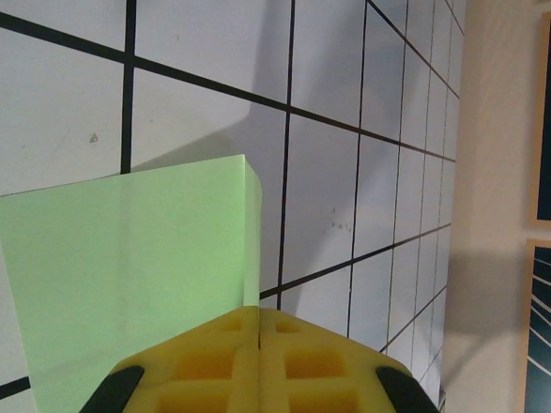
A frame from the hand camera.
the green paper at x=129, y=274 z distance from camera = 12.7 centimeters
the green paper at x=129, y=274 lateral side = left
